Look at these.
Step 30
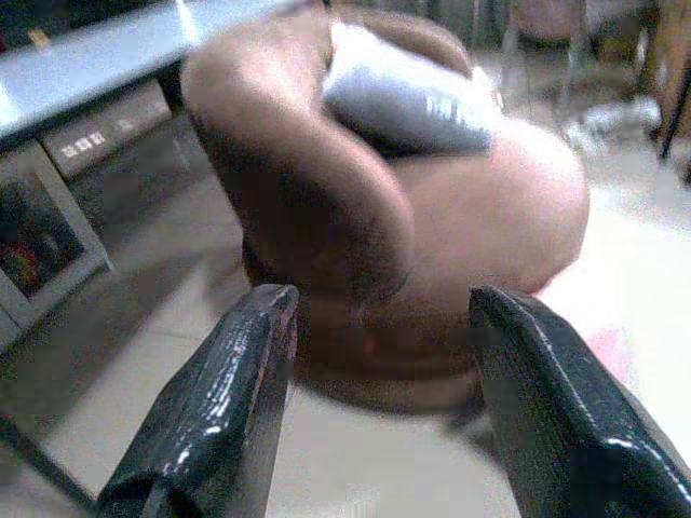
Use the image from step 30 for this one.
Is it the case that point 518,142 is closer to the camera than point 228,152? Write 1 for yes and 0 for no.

0

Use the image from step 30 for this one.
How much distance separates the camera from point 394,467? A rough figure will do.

817 mm

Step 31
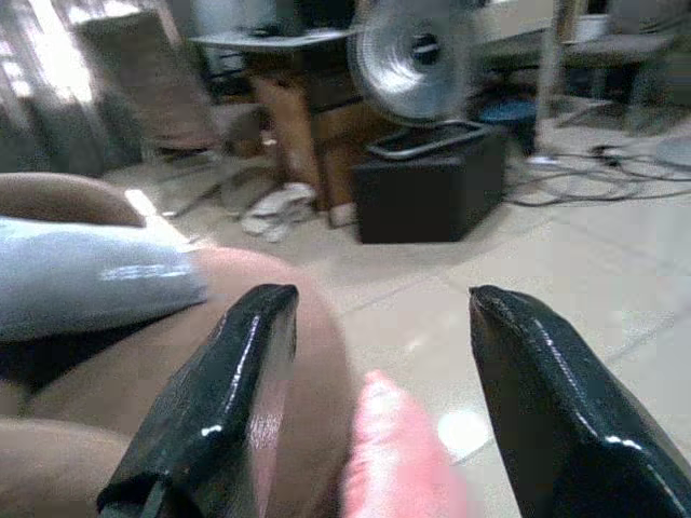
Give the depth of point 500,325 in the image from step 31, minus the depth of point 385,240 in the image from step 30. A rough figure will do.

-546 mm

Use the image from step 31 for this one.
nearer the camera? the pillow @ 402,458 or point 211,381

point 211,381

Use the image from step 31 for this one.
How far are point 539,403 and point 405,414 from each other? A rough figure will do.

554 mm

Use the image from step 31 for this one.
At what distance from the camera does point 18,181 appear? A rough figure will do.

805 mm

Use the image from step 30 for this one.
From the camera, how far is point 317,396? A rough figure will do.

954 mm

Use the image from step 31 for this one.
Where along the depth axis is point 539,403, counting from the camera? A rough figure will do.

67 mm

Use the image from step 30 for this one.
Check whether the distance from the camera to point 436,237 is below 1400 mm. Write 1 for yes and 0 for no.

1

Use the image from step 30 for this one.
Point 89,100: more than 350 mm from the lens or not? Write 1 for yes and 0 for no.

1

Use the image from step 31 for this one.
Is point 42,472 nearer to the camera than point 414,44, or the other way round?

point 42,472

